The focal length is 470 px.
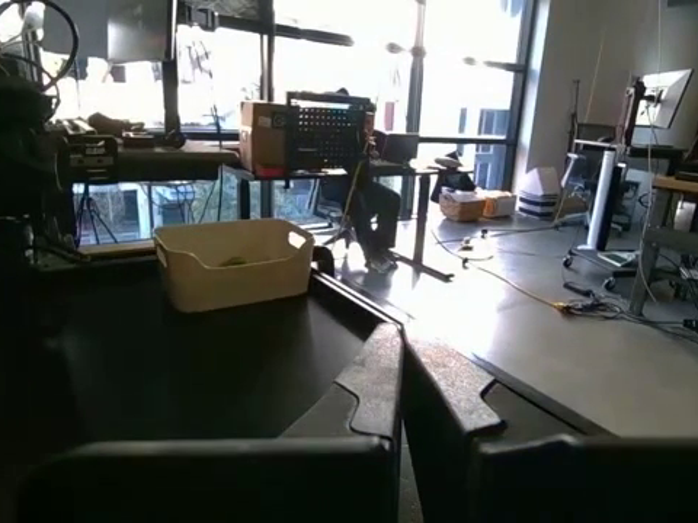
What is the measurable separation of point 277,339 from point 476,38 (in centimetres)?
451.8

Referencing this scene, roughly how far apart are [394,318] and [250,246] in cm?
28.1

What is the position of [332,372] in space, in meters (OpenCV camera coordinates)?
(-0.016, 0.109, 0.462)

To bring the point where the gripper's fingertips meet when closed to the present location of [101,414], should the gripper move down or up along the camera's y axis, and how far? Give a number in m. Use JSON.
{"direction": "down", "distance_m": 0.105}

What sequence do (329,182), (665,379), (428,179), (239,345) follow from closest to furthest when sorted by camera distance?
1. (239,345)
2. (665,379)
3. (329,182)
4. (428,179)

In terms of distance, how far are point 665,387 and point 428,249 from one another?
2088 mm

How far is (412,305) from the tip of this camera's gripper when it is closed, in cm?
269.7

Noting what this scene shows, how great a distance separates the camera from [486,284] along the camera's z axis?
10.460ft

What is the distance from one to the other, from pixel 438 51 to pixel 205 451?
453.9 cm

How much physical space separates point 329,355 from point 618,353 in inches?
90.36

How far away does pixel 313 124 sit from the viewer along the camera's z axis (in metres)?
2.409

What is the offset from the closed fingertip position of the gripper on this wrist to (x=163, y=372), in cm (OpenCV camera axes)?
(-18.8, 8.6, 33.9)

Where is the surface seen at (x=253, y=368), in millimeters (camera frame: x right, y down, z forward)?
(-93, 105, 464)

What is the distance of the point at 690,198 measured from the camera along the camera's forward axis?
8.662 feet

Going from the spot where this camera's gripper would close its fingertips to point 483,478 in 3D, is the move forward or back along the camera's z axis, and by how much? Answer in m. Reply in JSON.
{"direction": "back", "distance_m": 0.054}

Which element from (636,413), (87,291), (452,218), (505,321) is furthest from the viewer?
(452,218)

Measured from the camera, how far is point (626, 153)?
296.2 centimetres

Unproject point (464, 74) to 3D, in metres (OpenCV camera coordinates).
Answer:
(1.077, -1.737, 4.343)

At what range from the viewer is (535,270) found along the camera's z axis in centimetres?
348.7

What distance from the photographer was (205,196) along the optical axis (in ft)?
9.898

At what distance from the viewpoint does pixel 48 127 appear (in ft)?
1.745

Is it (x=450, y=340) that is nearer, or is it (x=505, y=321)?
(x=450, y=340)

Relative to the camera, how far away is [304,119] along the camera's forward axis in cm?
238.3

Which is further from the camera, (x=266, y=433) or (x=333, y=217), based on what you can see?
(x=333, y=217)

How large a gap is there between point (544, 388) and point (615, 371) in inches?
17.06

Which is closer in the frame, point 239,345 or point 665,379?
point 239,345

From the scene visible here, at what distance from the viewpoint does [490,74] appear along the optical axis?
452.6 centimetres
